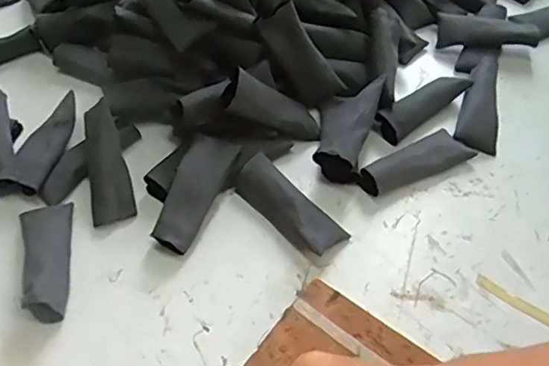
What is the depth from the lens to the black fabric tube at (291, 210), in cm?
47.9
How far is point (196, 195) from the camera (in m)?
0.461
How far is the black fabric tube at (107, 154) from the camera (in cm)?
49.3
